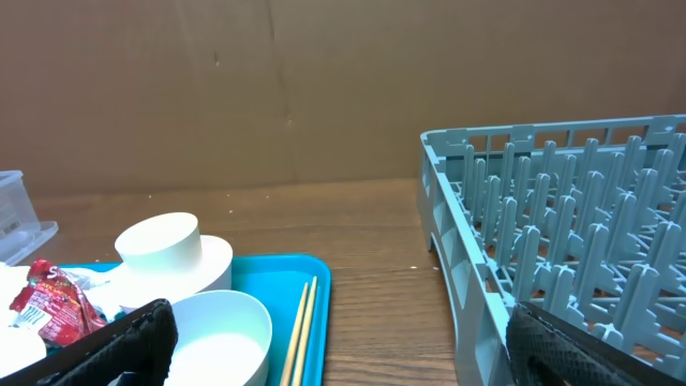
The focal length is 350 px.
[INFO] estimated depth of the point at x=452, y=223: 32 centimetres
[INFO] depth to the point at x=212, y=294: 31 centimetres
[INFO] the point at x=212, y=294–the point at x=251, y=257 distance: 10 centimetres
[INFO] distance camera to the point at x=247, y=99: 59 centimetres
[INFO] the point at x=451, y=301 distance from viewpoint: 30 centimetres
